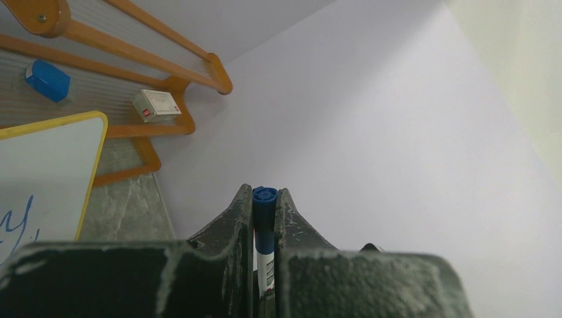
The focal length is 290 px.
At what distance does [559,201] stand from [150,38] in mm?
851

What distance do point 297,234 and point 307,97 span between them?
2.287 ft

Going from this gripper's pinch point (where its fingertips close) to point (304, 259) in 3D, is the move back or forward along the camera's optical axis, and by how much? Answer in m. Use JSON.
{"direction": "back", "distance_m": 0.116}

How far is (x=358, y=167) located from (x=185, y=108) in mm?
452

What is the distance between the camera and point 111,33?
32.9 cm

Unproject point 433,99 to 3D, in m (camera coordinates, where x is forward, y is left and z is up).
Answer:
(0.679, -0.365, 0.146)

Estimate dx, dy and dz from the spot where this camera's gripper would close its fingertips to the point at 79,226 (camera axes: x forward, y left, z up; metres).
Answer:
(0.219, 0.255, -0.069)

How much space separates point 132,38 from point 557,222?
86.2cm

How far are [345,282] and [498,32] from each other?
89.2 cm

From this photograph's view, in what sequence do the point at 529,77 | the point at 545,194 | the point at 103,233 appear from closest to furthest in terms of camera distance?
the point at 103,233
the point at 545,194
the point at 529,77

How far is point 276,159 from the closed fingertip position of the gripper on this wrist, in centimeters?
60.1

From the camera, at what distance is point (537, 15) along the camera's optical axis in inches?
26.23

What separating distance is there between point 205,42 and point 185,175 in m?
0.359

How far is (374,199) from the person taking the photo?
2.228 feet

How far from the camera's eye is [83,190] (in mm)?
341

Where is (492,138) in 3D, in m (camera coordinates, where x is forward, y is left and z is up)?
(0.641, -0.480, 0.050)

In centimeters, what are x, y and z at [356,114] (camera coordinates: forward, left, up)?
(71.6, -19.2, 11.5)

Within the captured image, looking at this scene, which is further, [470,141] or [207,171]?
[207,171]

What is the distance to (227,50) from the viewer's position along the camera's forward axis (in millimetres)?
774

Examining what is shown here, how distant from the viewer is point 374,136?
0.698 m

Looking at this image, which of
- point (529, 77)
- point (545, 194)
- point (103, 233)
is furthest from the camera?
point (529, 77)

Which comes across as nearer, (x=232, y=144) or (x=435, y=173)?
(x=435, y=173)

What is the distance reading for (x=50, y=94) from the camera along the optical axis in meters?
0.365

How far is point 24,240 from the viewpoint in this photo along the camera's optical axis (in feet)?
0.906

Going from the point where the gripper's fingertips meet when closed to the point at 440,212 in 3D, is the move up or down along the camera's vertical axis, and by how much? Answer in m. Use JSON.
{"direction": "down", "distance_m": 0.101}

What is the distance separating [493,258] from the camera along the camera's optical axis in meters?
0.610

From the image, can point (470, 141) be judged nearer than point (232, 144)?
Yes
